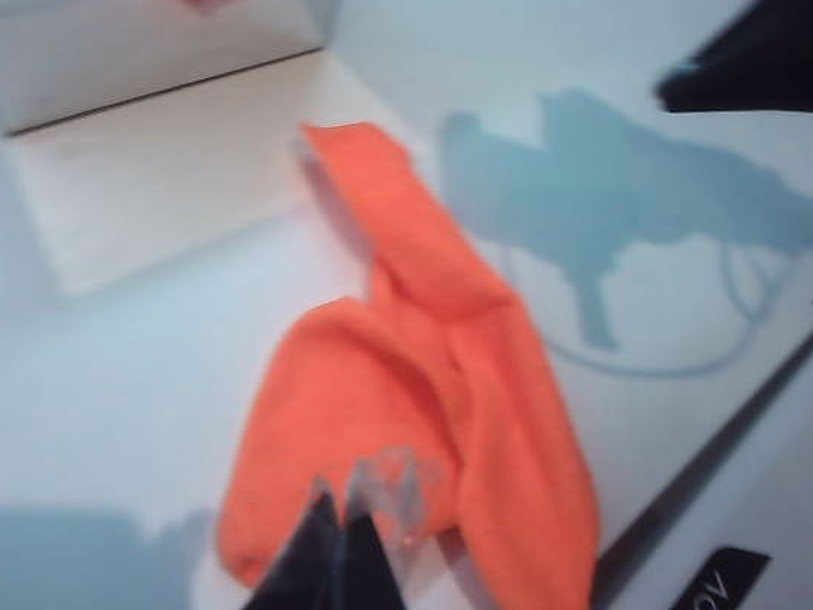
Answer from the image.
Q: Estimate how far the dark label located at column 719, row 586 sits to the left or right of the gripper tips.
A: That's 17.3 cm to the right.
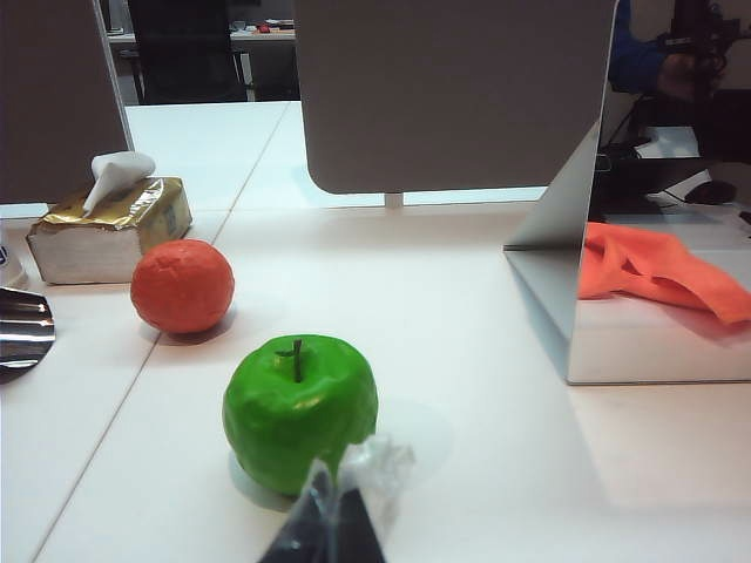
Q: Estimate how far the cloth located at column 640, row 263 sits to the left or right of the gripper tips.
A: That's 15.9 cm to the right.
